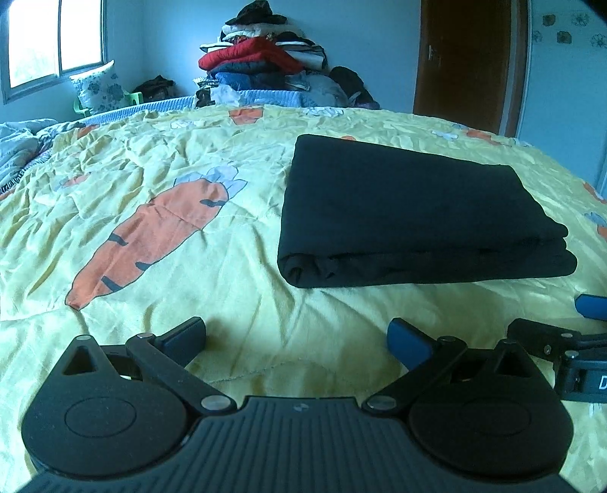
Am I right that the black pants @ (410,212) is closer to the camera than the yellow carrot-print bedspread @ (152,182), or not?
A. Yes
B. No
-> A. Yes
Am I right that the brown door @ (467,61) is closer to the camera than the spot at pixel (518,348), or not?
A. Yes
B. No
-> B. No
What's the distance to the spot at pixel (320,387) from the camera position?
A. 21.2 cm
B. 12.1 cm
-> B. 12.1 cm
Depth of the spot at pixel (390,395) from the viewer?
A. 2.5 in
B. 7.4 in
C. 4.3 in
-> A. 2.5 in
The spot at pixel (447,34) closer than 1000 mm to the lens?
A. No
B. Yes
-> A. No
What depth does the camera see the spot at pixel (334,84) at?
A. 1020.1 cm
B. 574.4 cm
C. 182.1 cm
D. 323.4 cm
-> C. 182.1 cm
